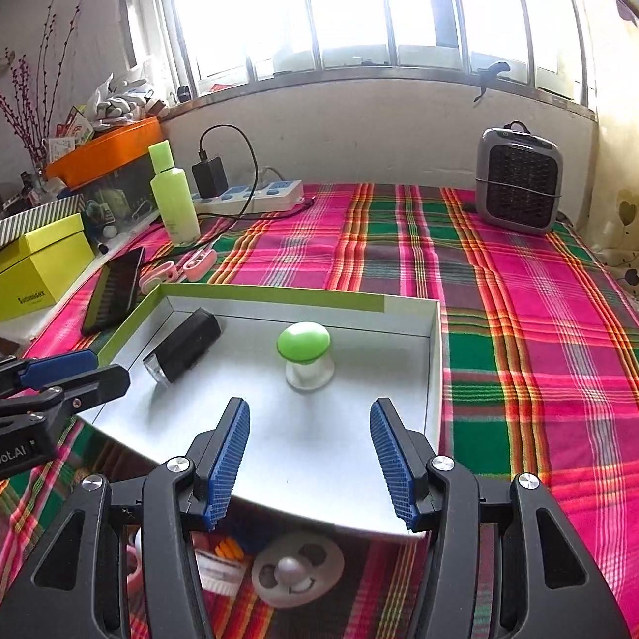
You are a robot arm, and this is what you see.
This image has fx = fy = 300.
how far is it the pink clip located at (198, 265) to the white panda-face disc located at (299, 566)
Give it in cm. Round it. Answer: Looks like 30 centimeters.
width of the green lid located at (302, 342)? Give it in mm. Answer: I'd say 33 millimeters.
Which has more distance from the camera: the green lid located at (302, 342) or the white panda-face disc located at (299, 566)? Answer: That's the green lid.
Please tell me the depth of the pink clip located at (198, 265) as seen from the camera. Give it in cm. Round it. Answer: It's about 31 centimeters away.
